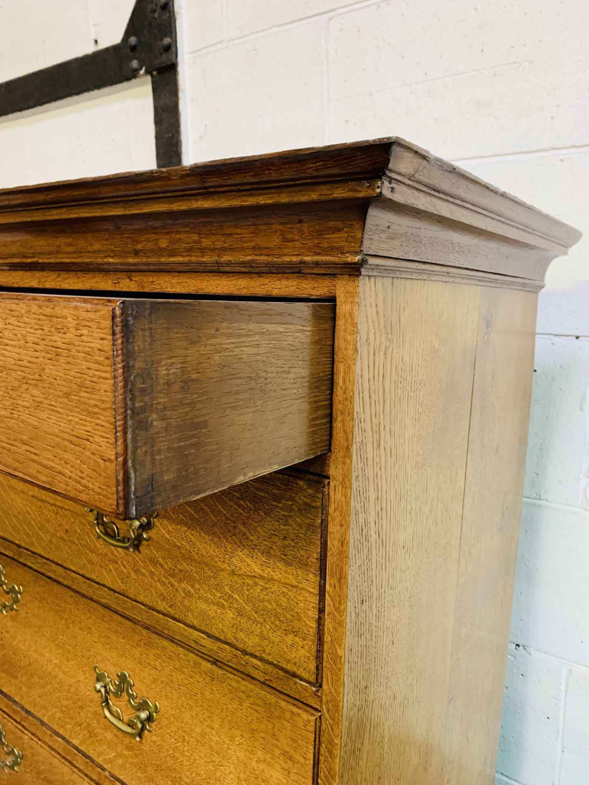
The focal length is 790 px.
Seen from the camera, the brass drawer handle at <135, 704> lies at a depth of 77.0 centimeters.
